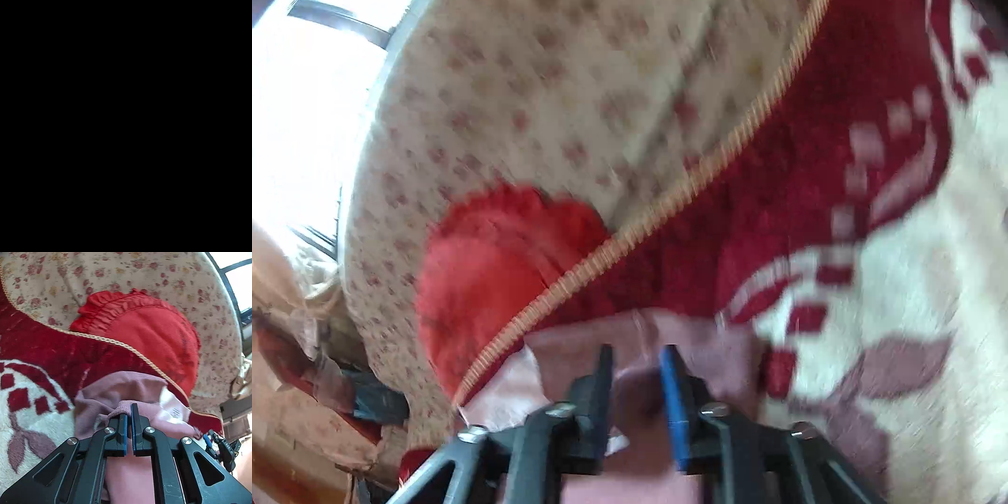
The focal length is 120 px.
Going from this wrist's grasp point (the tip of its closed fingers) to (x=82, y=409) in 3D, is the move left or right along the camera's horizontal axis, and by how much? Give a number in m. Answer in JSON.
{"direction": "left", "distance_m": 0.054}

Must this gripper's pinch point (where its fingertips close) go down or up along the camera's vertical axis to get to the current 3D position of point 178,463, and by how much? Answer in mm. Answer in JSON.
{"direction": "down", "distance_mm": 21}

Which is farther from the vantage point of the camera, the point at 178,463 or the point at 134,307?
the point at 134,307

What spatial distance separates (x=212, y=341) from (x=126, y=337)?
1.414ft

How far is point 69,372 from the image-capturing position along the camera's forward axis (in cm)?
16.3

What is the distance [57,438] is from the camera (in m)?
0.11

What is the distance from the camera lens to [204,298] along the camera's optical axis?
283 millimetres

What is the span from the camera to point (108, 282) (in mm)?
222

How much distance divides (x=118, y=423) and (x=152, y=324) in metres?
0.20

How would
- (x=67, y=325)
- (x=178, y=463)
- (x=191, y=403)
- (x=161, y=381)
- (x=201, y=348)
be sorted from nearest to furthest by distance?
1. (x=178, y=463)
2. (x=161, y=381)
3. (x=67, y=325)
4. (x=201, y=348)
5. (x=191, y=403)

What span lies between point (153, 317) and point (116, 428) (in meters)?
0.21

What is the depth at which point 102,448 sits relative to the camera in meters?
0.06

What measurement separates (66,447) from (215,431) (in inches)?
30.13

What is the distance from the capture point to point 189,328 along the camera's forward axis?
0.889ft

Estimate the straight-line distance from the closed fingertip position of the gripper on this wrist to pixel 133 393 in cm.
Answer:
4.6

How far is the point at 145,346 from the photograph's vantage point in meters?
0.21

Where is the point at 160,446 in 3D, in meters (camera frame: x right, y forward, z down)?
(0.020, 0.060, 0.041)

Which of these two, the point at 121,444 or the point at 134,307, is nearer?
the point at 121,444

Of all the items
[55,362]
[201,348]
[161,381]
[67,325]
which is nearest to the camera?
[55,362]

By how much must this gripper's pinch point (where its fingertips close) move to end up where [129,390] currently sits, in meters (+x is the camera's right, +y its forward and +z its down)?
(0.004, 0.039, -0.018)

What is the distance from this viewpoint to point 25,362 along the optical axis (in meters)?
0.12

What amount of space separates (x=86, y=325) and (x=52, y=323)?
11.1cm

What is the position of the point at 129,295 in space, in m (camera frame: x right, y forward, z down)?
(0.008, 0.215, -0.179)

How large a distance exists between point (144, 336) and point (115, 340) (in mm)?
56

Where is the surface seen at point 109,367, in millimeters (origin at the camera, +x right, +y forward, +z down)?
(-24, 177, -16)

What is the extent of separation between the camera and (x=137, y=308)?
207 millimetres
